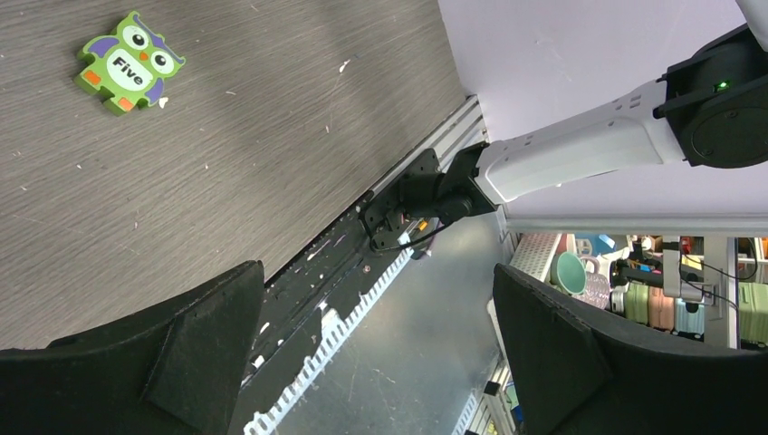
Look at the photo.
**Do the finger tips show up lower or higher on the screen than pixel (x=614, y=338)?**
higher

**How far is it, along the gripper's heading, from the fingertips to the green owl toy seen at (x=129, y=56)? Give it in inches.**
7.8 in

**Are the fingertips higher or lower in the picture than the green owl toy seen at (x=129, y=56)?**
lower

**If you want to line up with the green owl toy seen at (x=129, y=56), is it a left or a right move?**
left

